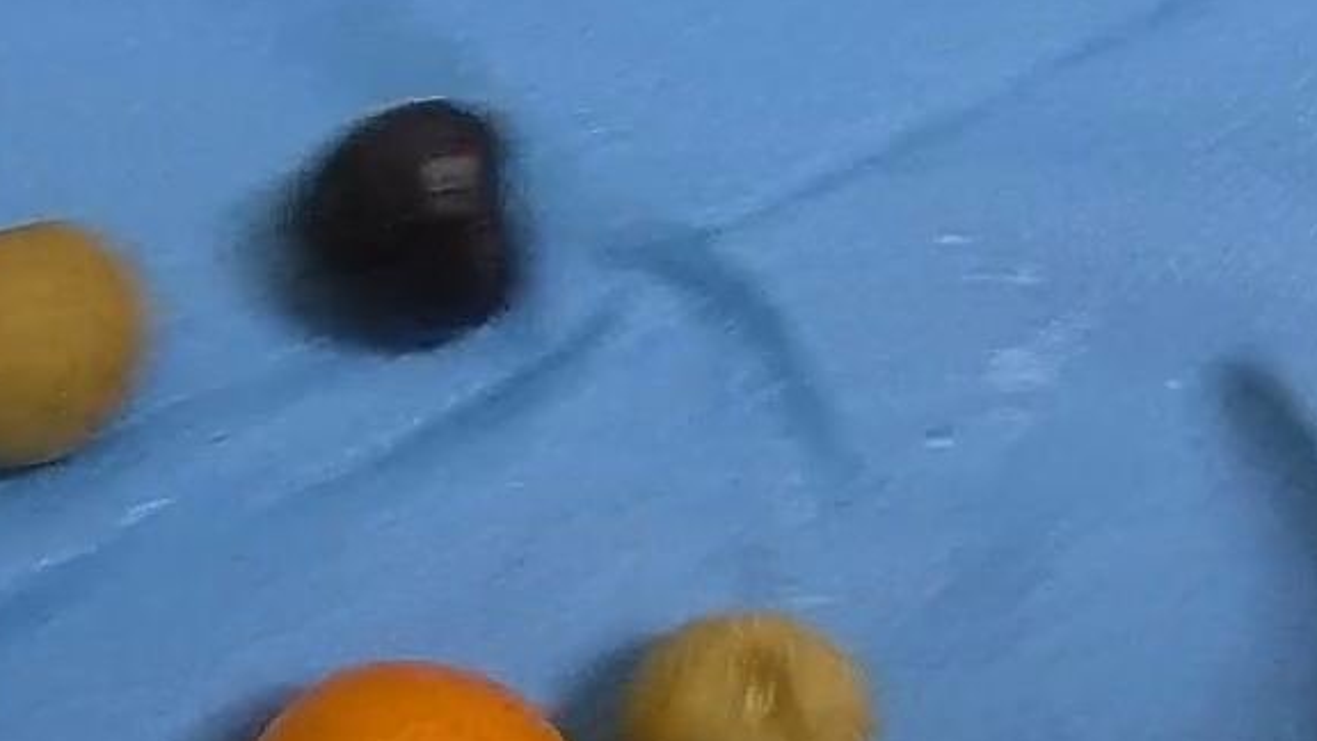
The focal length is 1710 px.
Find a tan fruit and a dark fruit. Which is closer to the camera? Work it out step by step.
Tan fruit: at (748, 710), depth ≈ 16.3 cm
Dark fruit: at (405, 225), depth ≈ 18.4 cm
Comparison: 16.3 < 18.4
Answer: tan fruit
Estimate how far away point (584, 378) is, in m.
0.19
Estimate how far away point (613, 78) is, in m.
0.22
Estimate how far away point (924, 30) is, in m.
0.23
